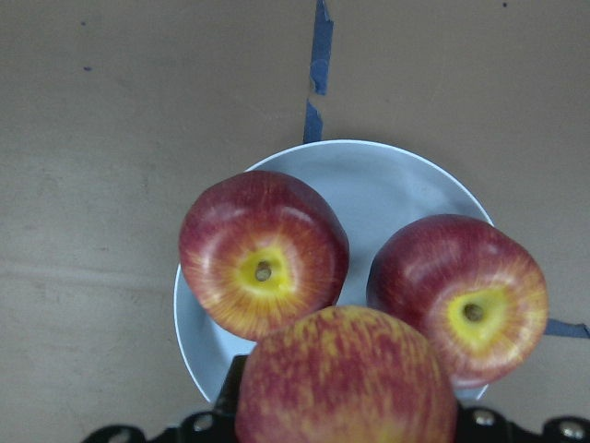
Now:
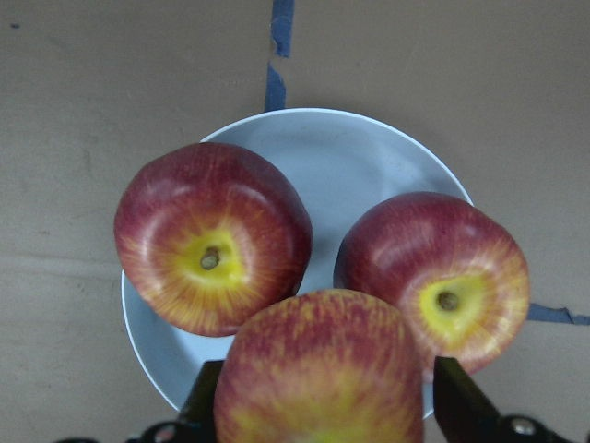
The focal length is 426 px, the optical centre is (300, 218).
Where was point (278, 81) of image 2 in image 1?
[316, 116]
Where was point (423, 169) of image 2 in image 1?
[447, 193]
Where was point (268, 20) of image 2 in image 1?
[308, 63]
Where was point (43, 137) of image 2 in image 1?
[107, 165]
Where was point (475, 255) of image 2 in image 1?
[497, 270]
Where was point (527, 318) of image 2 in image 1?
[547, 332]
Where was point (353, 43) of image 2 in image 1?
[383, 82]
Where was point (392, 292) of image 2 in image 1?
[423, 303]
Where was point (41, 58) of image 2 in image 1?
[109, 96]
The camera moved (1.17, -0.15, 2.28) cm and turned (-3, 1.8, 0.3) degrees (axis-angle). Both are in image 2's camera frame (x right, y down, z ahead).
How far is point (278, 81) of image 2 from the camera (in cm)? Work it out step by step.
In image 1: (316, 116)
Lens distortion: small
With the camera's turn undone = (316, 116) rotated by (3, -1.8, -0.3) degrees = (302, 92)
Shift in x = 302 - 278 = 24 px
Pixels from centre = 302 - 300 = 2 px
Depth = (focal length * move right - pixels from centre * move ahead) / shift = (426 * 1.17 - 2 * 2.28) / 24 = (498.42 - 4.56) / 24 = 493.86 / 24 = 20.6 cm
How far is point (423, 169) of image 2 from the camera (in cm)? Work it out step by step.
In image 1: (447, 193)
Lens distortion: small
With the camera's turn undone = (447, 193) rotated by (3, -1.8, -0.3) degrees = (433, 170)
Shift in x = 433 - 423 = 10 px
Pixels from centre = 433 - 300 = 133 px
Depth = (focal length * move right - pixels from centre * move ahead) / shift = (426 * 1.17 - 133 * 2.28) / 10 = (498.42 - 303.24) / 10 = 195.18 / 10 = 19.5 cm
